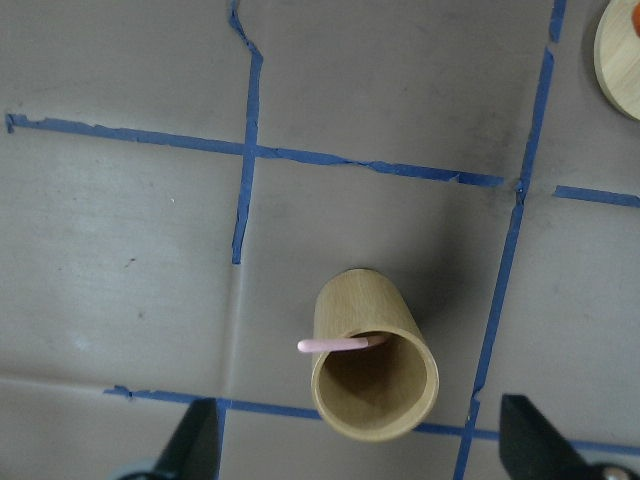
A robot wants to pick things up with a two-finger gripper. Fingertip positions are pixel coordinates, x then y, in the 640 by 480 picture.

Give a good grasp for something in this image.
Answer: [[307, 374], [434, 350]]

